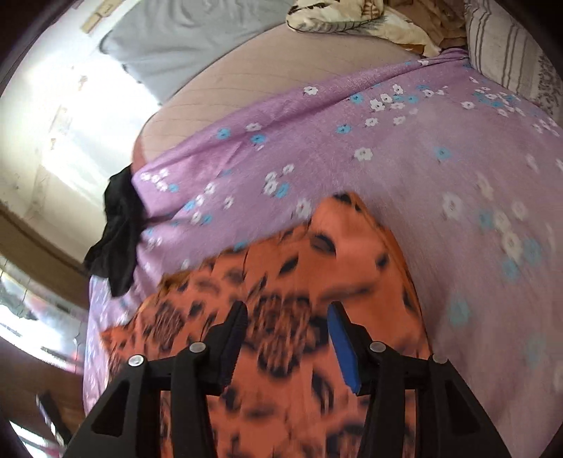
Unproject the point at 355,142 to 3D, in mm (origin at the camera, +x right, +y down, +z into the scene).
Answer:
(92, -137, 248)

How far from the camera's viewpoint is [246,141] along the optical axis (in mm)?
356

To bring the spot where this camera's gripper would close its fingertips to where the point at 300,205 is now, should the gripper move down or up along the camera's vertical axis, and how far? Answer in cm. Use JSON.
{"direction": "up", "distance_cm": 8.4}

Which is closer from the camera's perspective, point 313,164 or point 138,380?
point 138,380

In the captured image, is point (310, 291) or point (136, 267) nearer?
point (310, 291)

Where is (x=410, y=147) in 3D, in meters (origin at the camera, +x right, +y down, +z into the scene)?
(0.144, -0.115, 0.200)

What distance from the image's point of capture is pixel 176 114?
347 millimetres

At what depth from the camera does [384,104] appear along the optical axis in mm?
257

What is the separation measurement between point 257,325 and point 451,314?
15.5 cm

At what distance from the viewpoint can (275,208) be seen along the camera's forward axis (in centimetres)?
26.1

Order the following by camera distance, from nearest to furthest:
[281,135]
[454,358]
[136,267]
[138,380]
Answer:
[138,380] < [454,358] < [281,135] < [136,267]

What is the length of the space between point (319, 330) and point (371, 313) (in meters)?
0.039

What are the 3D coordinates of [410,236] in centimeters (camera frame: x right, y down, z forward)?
(10.6, -0.9, 16.1)

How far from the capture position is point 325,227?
185 millimetres

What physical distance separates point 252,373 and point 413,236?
17.5cm

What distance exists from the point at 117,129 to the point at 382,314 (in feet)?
2.815

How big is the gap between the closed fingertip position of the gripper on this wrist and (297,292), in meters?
0.046

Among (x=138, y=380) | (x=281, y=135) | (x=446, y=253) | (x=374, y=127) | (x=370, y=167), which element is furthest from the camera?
(x=281, y=135)

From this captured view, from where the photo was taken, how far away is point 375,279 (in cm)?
14.2

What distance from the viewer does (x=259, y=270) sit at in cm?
19.8

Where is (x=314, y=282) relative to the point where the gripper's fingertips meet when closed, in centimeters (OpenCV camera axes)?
(2.3, -0.8, 4.4)

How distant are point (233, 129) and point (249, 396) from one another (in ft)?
1.250

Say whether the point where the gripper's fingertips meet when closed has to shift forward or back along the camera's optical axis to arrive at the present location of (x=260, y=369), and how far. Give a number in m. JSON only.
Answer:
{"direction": "forward", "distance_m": 0.022}

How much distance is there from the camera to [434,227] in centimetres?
15.2

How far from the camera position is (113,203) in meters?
0.498

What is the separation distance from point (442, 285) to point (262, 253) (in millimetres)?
159

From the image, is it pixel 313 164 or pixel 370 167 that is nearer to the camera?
pixel 370 167
